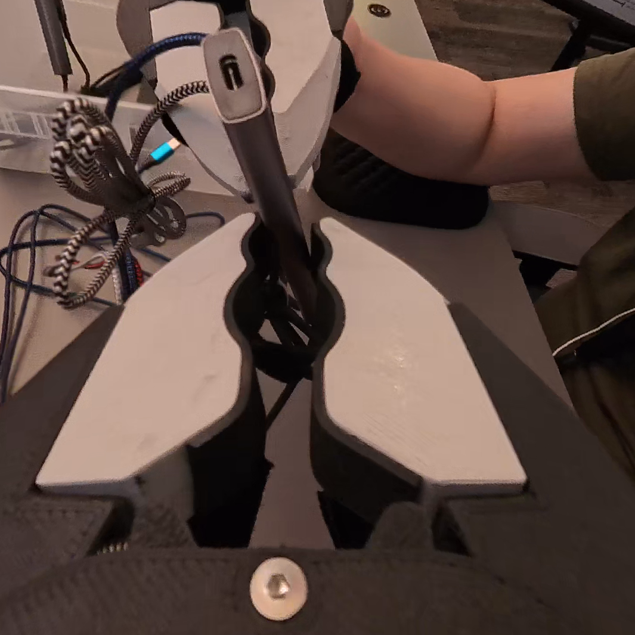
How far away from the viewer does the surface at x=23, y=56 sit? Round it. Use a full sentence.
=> The range from the camera to the surface at x=23, y=56 is 42 cm.
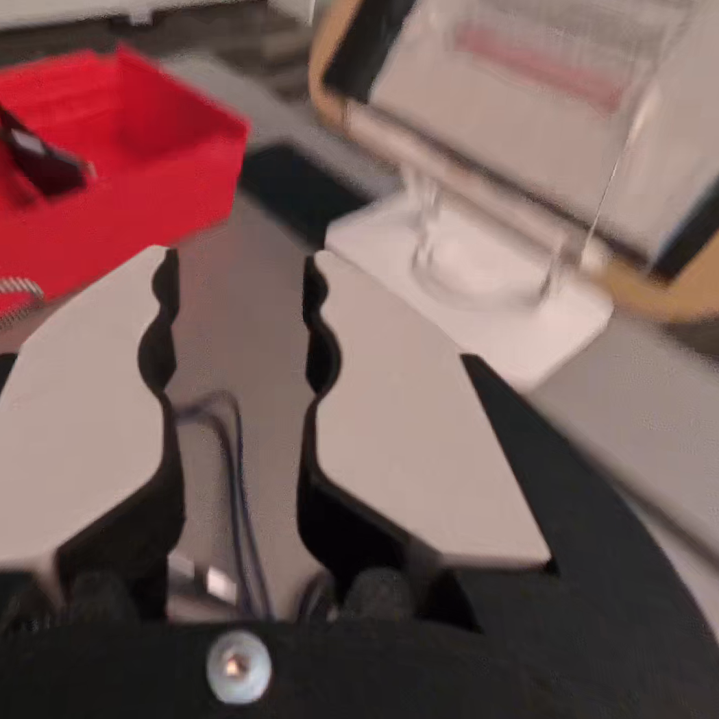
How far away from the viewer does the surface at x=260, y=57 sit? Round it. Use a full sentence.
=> The range from the camera to the surface at x=260, y=57 is 254 cm.
